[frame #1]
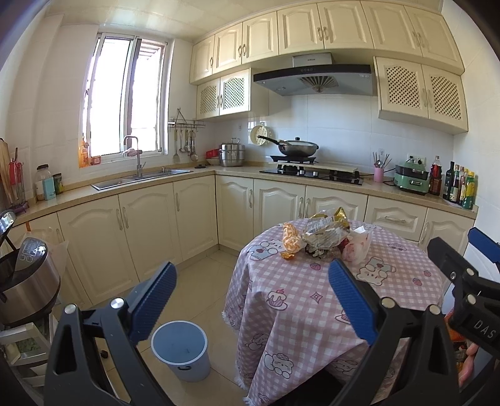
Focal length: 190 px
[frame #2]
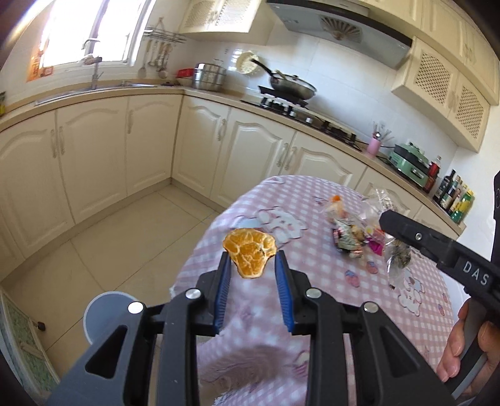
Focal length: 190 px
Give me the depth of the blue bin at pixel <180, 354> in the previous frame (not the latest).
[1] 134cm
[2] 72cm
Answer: [2] 72cm
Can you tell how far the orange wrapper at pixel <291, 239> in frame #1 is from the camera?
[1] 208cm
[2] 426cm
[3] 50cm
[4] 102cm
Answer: [3] 50cm
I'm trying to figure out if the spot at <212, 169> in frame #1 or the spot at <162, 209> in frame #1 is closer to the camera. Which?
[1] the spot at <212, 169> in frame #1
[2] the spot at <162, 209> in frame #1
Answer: [2] the spot at <162, 209> in frame #1
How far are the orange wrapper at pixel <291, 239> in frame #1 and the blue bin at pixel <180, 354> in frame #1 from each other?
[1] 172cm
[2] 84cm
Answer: [2] 84cm
